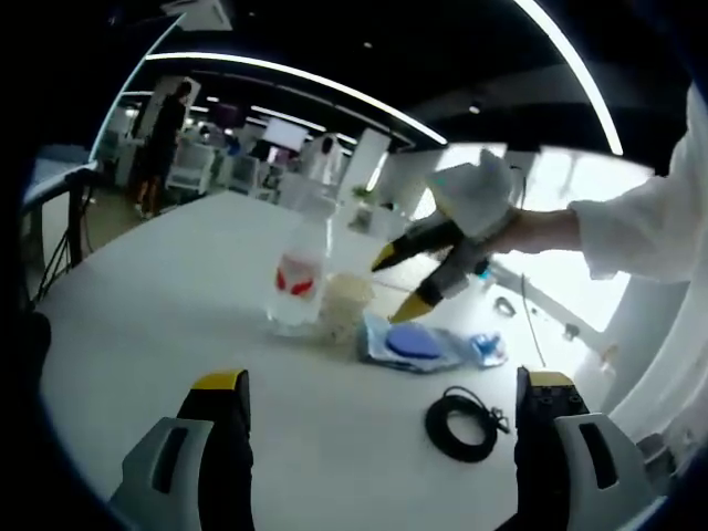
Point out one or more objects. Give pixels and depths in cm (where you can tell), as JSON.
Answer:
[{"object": "blue sealed packet", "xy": [415, 344], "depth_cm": 37.2}, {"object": "clear water bottle", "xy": [299, 277]}, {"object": "black cable coil", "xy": [460, 426]}, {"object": "cream paper cup", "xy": [344, 301], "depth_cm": 27.6}, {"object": "white table", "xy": [166, 288]}]

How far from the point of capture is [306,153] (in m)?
2.430

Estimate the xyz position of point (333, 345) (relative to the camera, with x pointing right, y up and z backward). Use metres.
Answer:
(-0.058, -0.100, -0.306)

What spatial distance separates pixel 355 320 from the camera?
300mm

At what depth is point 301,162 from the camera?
2.477m

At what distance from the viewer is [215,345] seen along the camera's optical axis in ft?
0.667

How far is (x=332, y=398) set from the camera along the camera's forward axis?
22.0cm

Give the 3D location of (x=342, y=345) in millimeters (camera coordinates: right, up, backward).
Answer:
(-47, -103, -315)

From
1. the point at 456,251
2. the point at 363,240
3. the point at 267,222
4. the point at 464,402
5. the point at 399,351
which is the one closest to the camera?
the point at 456,251

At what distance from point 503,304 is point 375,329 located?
871 millimetres

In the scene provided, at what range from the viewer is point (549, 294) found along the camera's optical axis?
6.504ft

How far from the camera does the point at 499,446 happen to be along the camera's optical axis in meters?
0.214

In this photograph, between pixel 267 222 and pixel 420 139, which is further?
pixel 420 139

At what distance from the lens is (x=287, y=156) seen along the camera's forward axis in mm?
2895

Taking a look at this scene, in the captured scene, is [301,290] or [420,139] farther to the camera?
[420,139]

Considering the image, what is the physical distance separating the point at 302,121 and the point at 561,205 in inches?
217.67

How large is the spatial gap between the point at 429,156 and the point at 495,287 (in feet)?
13.286

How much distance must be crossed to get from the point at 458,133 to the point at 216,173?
14.242 ft
